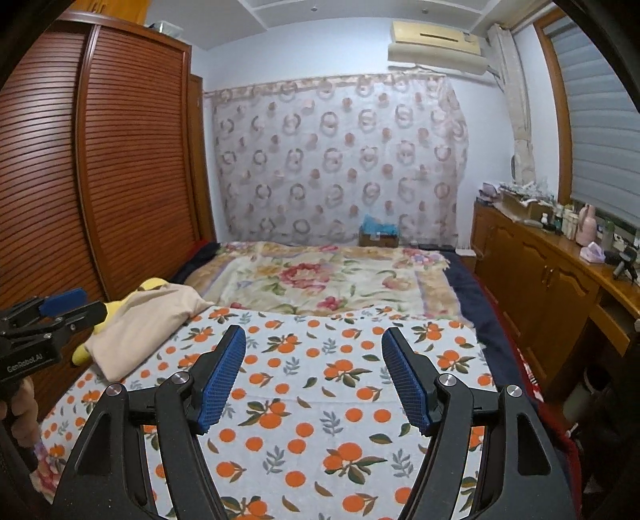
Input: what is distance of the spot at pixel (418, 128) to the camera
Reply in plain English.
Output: The estimated depth of the spot at pixel (418, 128) from the camera is 169 cm.
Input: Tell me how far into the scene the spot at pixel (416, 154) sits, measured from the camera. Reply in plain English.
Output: The camera is separated from the spot at pixel (416, 154) by 178 cm.
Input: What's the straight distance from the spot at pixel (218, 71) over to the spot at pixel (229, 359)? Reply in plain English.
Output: The spot at pixel (229, 359) lies at a distance from the spot at pixel (218, 71) of about 270 cm.
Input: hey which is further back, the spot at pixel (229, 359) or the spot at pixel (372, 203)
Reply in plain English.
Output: Measured from the camera, the farther of the spot at pixel (229, 359) and the spot at pixel (372, 203) is the spot at pixel (372, 203).
